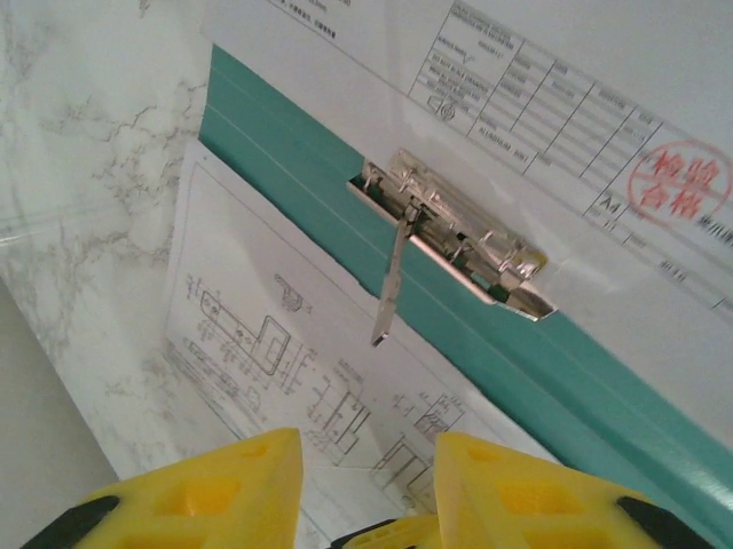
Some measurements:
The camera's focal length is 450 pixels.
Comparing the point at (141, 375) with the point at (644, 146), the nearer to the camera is the point at (644, 146).
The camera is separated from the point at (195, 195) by twenty-eight centimetres.
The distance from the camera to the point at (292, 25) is nineteen centimetres.
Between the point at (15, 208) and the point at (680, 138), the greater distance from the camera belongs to the point at (15, 208).
